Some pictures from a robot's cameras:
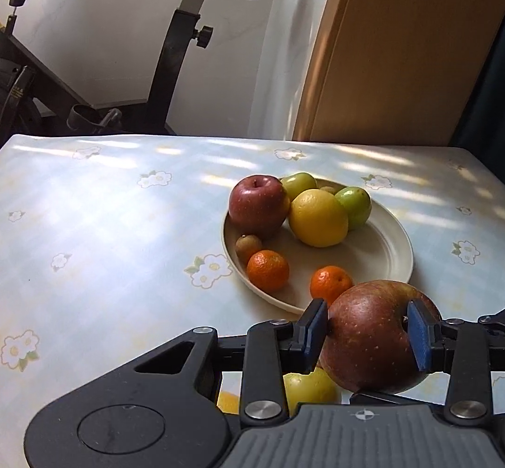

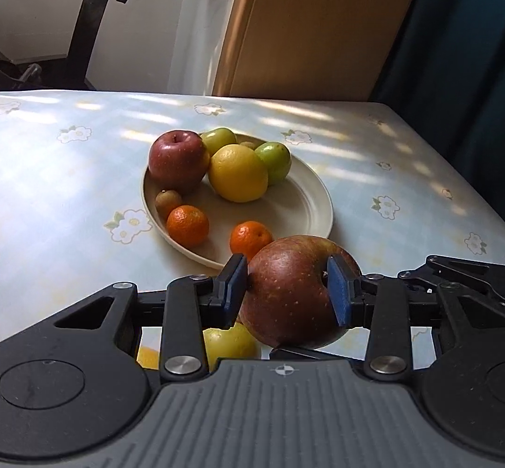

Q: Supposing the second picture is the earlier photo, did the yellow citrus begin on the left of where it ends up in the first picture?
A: yes
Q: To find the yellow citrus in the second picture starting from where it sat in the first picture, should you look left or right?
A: left
